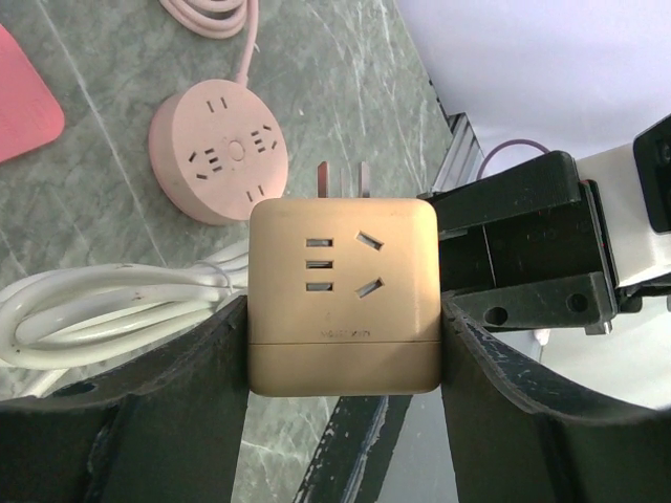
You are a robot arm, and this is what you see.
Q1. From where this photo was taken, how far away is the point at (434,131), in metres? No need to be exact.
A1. I'd estimate 0.63 metres.

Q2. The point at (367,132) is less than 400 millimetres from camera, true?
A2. no

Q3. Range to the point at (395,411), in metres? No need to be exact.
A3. It's 0.51 metres away.

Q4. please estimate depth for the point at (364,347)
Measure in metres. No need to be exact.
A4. Looks like 0.13 metres.

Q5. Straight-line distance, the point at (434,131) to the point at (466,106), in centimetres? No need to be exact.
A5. Around 11 centimetres.

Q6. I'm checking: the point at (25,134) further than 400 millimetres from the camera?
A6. no

